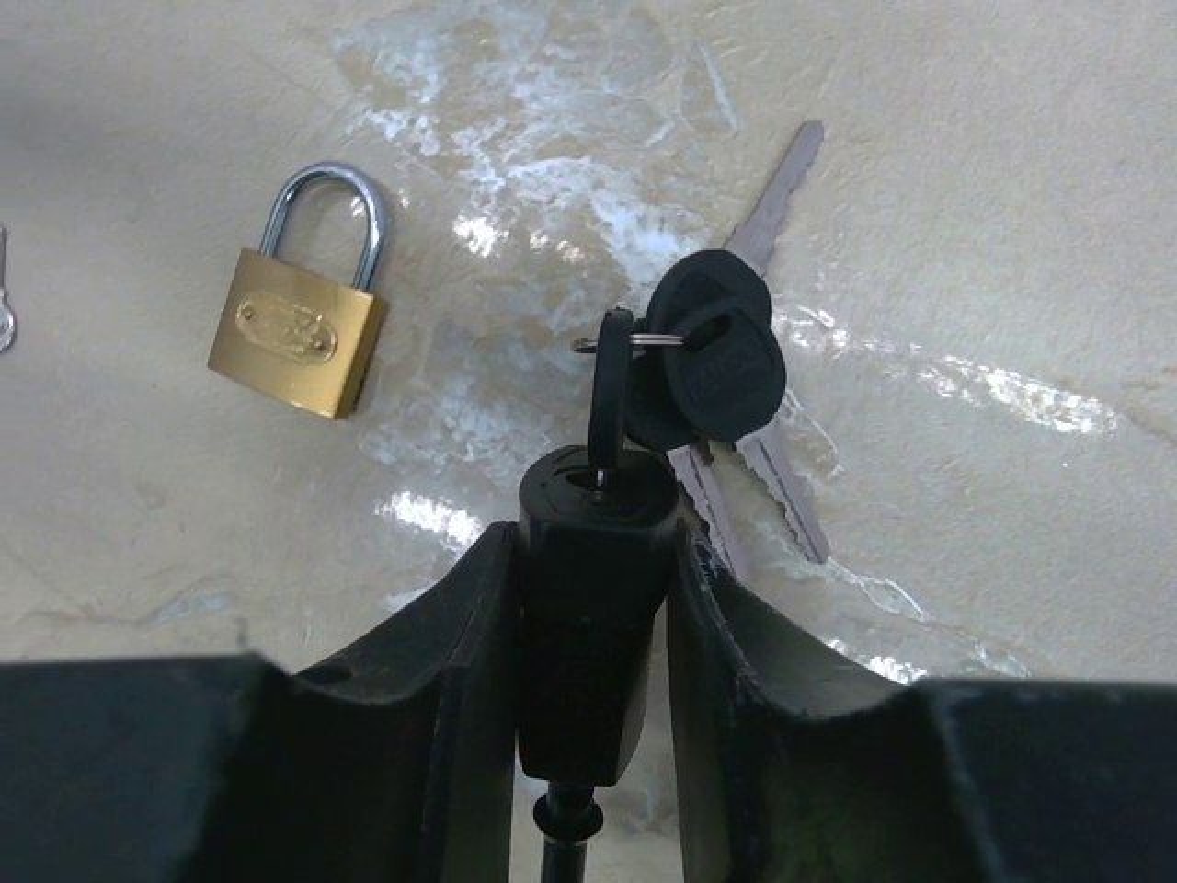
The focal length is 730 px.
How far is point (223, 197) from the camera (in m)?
0.183
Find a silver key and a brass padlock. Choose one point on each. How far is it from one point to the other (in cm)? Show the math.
Silver key: at (762, 449), depth ≈ 16.4 cm
Brass padlock: at (297, 332), depth ≈ 17.0 cm
Offset across the image ≈ 11.2 cm
Depth offset = 17.0 - 16.4 = 0.6 cm
Straight-line distance = √(offset across the image² + depth offset²) = √(11.2² + 0.6²) = 11.2 cm
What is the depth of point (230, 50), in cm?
18.0
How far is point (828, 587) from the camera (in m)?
0.164
